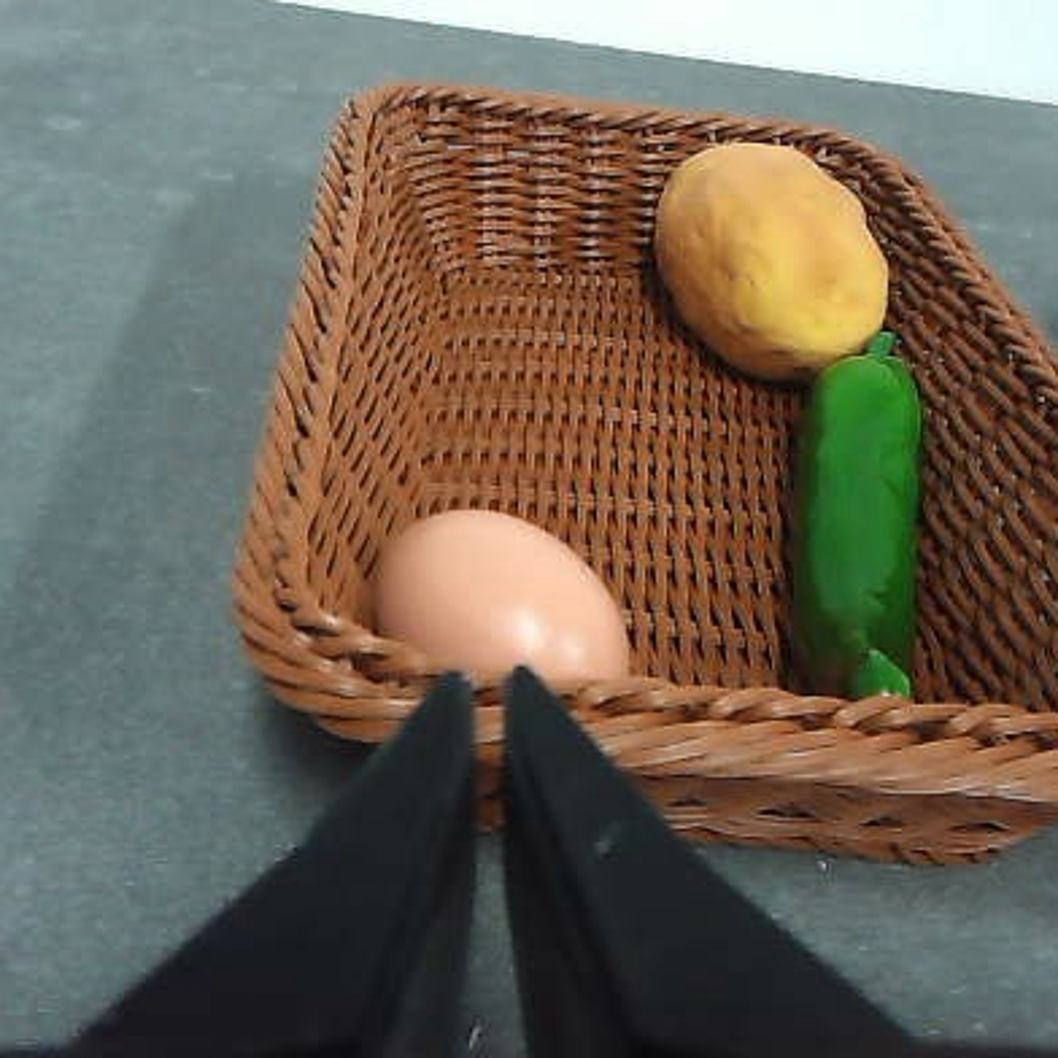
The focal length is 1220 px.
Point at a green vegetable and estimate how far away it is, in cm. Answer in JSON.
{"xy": [856, 543], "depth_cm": 28.6}
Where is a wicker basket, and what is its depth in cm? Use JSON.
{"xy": [489, 354], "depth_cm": 38.5}
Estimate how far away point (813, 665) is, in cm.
26.4
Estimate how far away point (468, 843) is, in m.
0.109
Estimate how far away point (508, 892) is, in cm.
11.6
